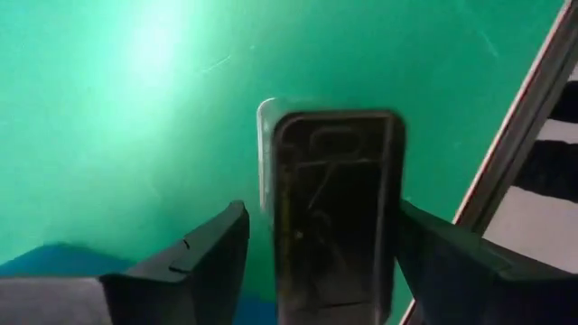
The point at (261, 208) — depth? Reply in plain English.
Answer: It's 15.2 centimeters away.
Please report the distance between the lens and the point at (67, 90). Reply in plain English.
Answer: That's 12.7 centimeters.
If I drew a straight line from the point at (261, 208) to the point at (272, 41), how long would it be? Reply in plain English.
Answer: Straight line: 8.1 centimeters.
What's nearer the camera in this picture, the point at (272, 41) or the point at (284, 296)? Reply in plain English.
Answer: The point at (284, 296) is nearer.
Out of the point at (239, 121) and the point at (439, 197), which one is the farther away? Reply in plain English.
Answer: The point at (439, 197) is farther.
Please report the distance between the lens and the point at (330, 157). Reply in plain English.
Answer: I'd estimate 8.4 centimeters.
